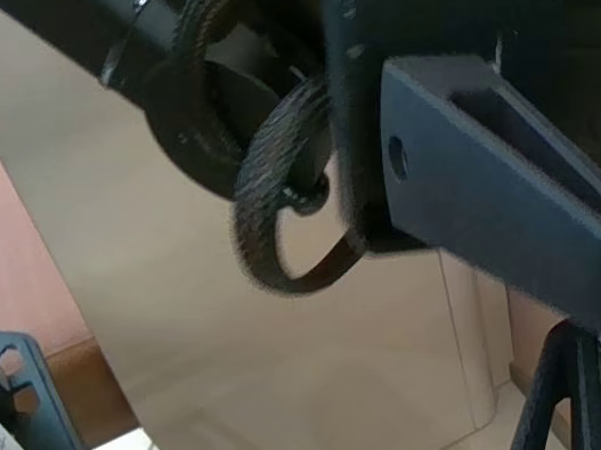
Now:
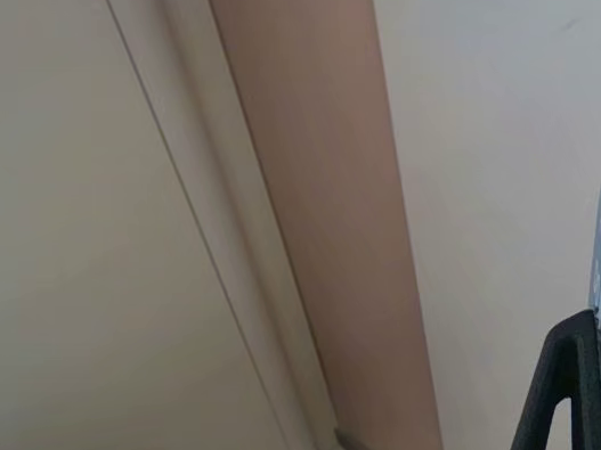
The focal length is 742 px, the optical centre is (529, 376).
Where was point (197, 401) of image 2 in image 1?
[391, 316]
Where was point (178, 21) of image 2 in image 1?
out of view
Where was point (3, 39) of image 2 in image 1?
out of view
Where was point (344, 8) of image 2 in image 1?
out of view
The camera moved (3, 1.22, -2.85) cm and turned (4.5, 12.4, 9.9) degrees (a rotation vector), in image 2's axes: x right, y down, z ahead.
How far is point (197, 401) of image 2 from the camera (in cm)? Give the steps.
Same point in image 1: (391, 316)
Lens distortion: small
Corrected for the turn = (391, 316) rotated by (-4.5, -12.4, -9.9) degrees = (212, 413)
Disparity in x = 212 - 197 = 15 px
Pixels from centre = 212 - 529 = -317 px
Depth = (focal length * move right - pixels from centre * move ahead) / disparity = (742 * 3 - (-317) * (-2.85)) / 15 = (2226 - 903.45) / 15 = 1322.55 / 15 = 88.2 cm
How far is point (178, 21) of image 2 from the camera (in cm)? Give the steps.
Same point in image 1: out of view, so can't triangulate
Depth: about 70.6 cm
